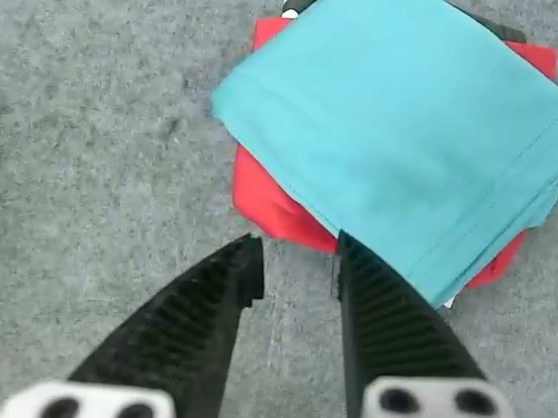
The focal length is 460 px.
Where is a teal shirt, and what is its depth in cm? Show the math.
Location: (410, 123)
Opposite edges: (282, 32), (531, 226)
Size in pixels = √((531 - 282)² + (226 - 32)²) = 316 px
Actual size ≈ 16.7 cm
Depth = focal length · actual size / size in pixels = 460 · 16.7 / 316 = 24.3 cm
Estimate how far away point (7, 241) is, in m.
0.284
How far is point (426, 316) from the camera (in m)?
0.100
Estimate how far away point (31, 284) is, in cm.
28.6
